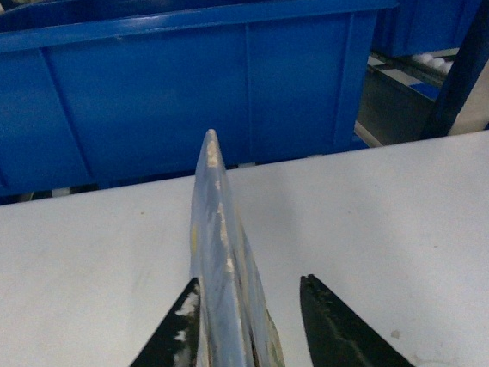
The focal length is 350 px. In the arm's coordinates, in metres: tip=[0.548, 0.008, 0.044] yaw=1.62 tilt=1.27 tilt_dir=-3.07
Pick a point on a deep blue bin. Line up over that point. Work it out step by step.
Deep blue bin: at (64, 92)
Where the gripper would land: (252, 288)
Error right in the picture ≈ -0.160 m
Error up in the picture ≈ 0.251 m
Picture right, in the arm's axes = (cos(yaw), sin(yaw)) = (cos(1.62), sin(1.62)) = (-0.049, 0.999)
Picture up, in the arm's axes = (-sin(yaw), cos(yaw)) = (-0.999, -0.049)
Move = error right × picture right + error up × picture up = -0.160 × (-0.049, 0.999) + 0.251 × (-0.999, -0.049) = (-0.243, -0.172) m
Goal = tip + move = (0.548, 0.008) + (-0.243, -0.172) = (0.305, -0.164) m
Distance to move = √((-0.243)² + (-0.172)²) = 0.298 m
Lined up before the move (within 0.02 m)? 0.298 ≥ 0.02, so no
